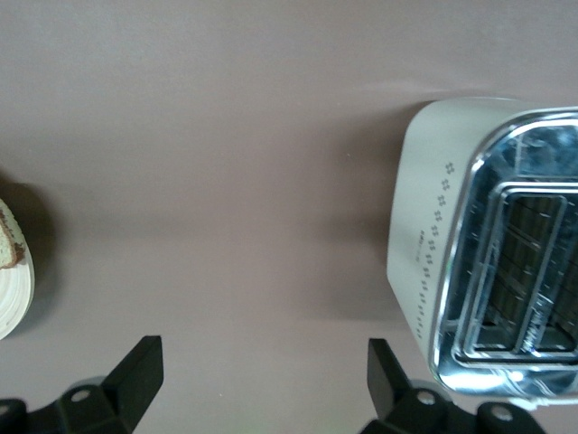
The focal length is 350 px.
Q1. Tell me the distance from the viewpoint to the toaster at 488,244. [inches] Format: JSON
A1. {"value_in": 9.9}

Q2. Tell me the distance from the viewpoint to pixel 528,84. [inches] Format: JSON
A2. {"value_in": 15.0}

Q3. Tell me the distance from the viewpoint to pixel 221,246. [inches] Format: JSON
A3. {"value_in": 17.8}

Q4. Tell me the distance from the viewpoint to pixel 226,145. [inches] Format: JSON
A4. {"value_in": 16.0}

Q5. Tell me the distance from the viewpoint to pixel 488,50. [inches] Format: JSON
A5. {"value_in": 14.5}

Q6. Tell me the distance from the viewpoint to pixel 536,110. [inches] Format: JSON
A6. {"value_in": 9.0}

